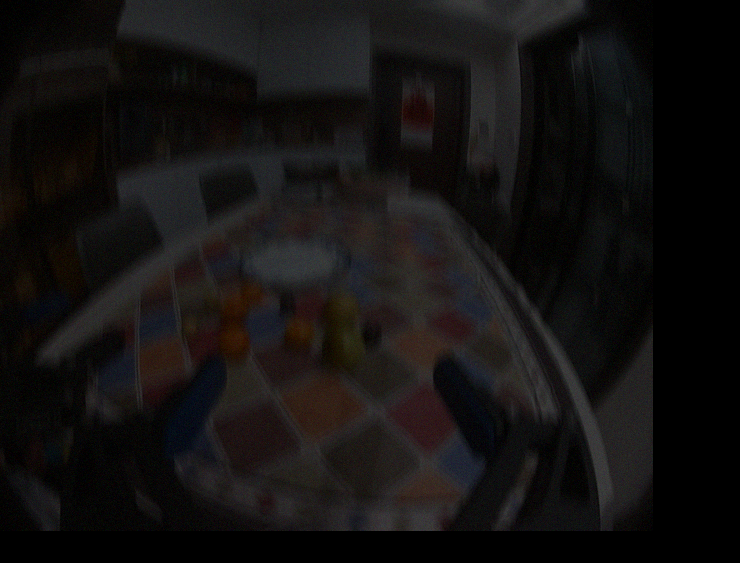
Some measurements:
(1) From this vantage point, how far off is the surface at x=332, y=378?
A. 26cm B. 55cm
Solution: A
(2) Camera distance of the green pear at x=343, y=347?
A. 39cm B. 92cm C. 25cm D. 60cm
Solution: C
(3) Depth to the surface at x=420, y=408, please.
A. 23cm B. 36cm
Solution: A
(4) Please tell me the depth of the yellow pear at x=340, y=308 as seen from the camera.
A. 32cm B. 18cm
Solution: A
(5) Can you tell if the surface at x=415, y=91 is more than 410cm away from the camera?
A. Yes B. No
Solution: B
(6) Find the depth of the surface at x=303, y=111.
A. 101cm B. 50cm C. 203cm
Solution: C
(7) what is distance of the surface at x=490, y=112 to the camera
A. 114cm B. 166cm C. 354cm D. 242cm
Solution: B
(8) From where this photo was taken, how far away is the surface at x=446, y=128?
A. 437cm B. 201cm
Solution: B
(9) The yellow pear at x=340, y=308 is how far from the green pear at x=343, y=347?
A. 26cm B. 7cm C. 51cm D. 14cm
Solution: B
